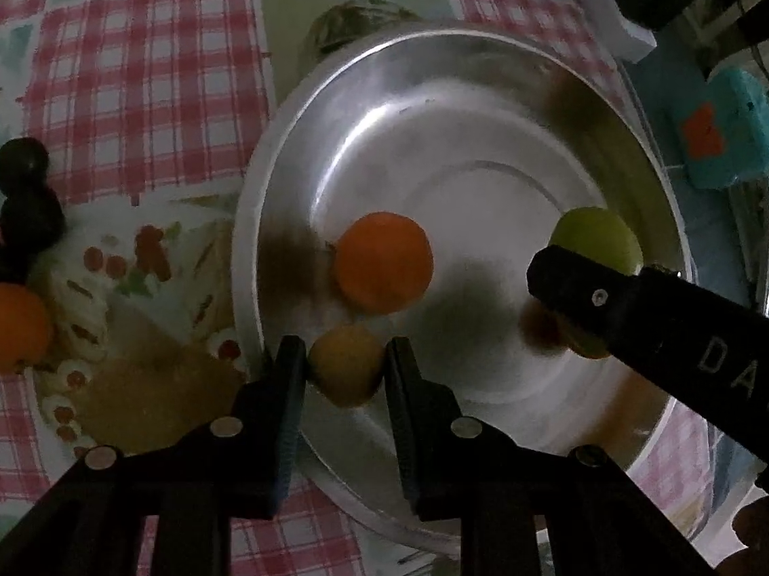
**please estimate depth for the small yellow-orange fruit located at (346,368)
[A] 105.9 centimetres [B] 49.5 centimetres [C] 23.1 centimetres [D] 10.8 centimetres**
D

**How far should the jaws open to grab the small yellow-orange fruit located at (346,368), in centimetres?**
2.2 centimetres

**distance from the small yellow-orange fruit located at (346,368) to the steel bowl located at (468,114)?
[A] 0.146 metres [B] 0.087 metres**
A

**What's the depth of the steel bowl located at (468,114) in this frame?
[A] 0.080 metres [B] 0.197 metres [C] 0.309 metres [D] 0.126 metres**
B

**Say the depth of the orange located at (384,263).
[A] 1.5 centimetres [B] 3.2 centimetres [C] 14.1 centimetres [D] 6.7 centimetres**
C

